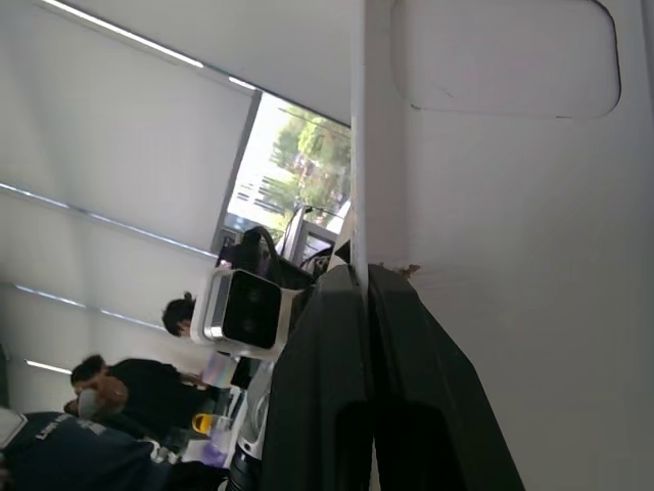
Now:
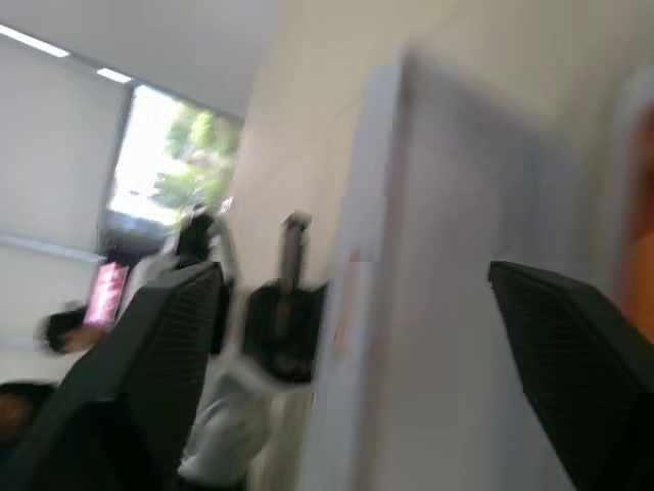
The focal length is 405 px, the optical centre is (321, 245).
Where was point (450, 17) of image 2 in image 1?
out of view
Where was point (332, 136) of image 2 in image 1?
hidden
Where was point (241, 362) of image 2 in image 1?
hidden
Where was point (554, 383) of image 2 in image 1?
on the gripper
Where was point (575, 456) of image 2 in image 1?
on the gripper
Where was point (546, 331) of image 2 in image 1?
on the gripper
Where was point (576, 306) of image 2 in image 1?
on the gripper
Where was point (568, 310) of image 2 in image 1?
on the gripper
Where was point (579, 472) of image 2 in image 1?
on the gripper
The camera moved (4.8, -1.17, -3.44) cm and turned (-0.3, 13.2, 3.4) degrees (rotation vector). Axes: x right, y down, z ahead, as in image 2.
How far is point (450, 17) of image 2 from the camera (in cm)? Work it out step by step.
Same point in image 1: out of view, so can't triangulate
Depth by eye ≈ 27.6 cm
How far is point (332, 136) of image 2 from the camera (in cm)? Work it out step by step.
Same point in image 1: hidden, so can't triangulate
Depth by eye ≈ 40.2 cm
